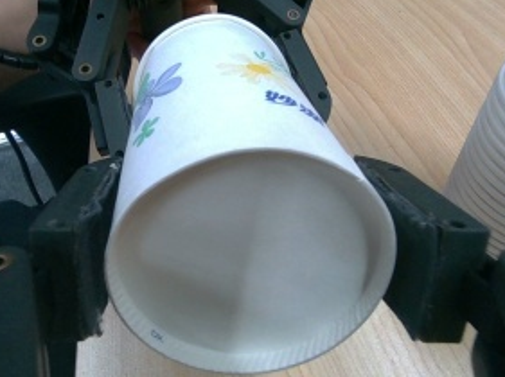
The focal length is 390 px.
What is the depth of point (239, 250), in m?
0.072
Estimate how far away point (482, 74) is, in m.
0.299
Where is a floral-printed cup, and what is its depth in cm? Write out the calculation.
Position in the image: (248, 257)
Edge pixels: (108, 284), (331, 133)
Apparent size = sqrt((331 - 108)^2 + (284 - 133)^2) = 269 px
Real size: about 5.1 cm
Distance = focal length * real size / apparent size = 390 * 5.1 / 269 = 7.4 cm
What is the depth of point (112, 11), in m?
0.150
